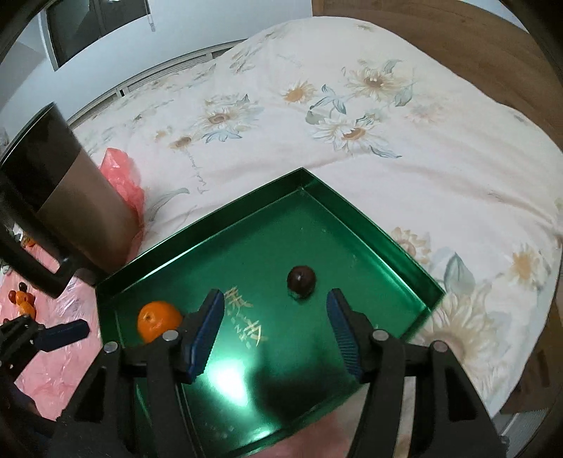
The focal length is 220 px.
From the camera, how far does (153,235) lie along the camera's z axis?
10.28 inches

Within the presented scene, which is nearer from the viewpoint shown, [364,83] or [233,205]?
[233,205]

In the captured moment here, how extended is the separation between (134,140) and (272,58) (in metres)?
0.472

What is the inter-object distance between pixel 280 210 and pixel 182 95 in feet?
2.204

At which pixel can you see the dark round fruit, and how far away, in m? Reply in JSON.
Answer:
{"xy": [301, 280], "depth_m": 0.182}

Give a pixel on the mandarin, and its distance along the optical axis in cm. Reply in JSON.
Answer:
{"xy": [158, 320], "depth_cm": 15.7}

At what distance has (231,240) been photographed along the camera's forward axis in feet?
0.801

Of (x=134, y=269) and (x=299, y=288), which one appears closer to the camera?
(x=299, y=288)

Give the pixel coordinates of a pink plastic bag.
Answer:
(53,363)

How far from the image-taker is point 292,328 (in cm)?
18.0

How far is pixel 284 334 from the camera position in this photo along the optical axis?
0.177m

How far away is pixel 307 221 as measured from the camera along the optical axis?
0.250m

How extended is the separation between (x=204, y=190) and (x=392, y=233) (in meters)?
0.248

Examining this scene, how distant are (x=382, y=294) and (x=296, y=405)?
130mm

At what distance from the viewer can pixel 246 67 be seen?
56.8 centimetres

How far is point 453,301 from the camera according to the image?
16.1 cm

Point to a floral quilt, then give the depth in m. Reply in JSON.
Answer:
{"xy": [352, 123], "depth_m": 0.346}

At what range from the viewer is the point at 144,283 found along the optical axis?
0.221m

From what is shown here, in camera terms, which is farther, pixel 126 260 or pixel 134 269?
pixel 126 260

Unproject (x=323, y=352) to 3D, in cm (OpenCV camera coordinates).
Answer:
(4.2, 10.0, 16.4)

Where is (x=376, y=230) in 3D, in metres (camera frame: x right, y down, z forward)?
(0.100, -0.006, 0.198)

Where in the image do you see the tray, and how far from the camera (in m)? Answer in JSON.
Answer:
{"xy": [369, 225], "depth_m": 0.204}
